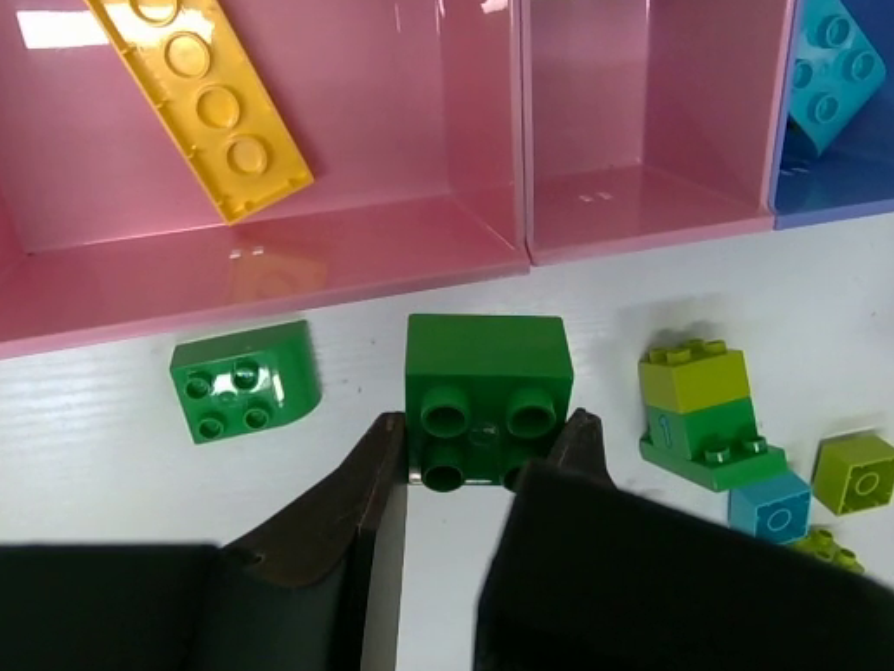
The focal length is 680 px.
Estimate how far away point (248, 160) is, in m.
0.213
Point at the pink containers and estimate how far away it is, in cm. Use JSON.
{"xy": [243, 264], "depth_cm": 19.2}
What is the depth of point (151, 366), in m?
0.245
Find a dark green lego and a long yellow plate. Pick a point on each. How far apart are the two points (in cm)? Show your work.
Dark green lego: at (485, 389), depth ≈ 13.0 cm
Long yellow plate: at (182, 65), depth ≈ 19.6 cm
Offset in the image plane ≈ 12.4 cm
Depth offset = 19.6 - 13.0 = 6.6 cm
Total distance = sqrt(offset in the image plane^2 + depth offset^2) = sqrt(12.4^2 + 6.6^2) = 14.0 cm
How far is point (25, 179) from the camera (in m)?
0.208
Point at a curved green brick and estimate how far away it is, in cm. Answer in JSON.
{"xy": [246, 382], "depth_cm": 23.6}
